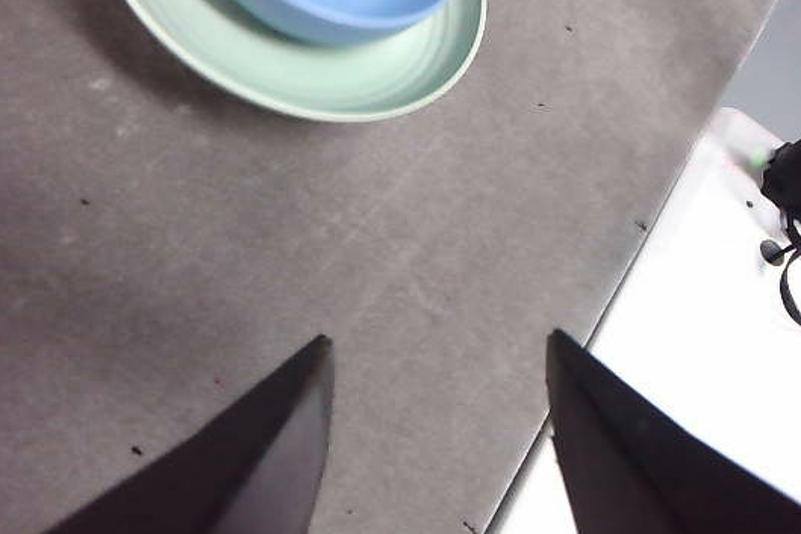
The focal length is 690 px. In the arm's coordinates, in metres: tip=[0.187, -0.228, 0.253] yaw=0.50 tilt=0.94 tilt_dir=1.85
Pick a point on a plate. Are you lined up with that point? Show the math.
Plate: at (388, 67)
Going straight down, the gripper lands at: (301, 510)
Gap right in the image ≈ 0.025 m
Gap up in the image ≈ 0.247 m
Image right, in the arm's axes = (cos(yaw), sin(yaw)) = (cos(0.50), sin(0.50)) = (0.878, 0.479)
Image up, in the arm's axes = (-sin(yaw), cos(yaw)) = (-0.479, 0.878)
Move = gap right × image right + gap up × image up = 0.025 × (0.878, 0.479) + 0.247 × (-0.479, 0.878) = (-0.096, 0.229) m
New position = tip + move = (0.187, -0.228) + (-0.096, 0.229) = (0.091, 0.001) m
Length of the move = √((-0.096)² + 0.229²) = 0.248 m
Lined up (within 0.02 m)? 0.248 ≥ 0.02, so no
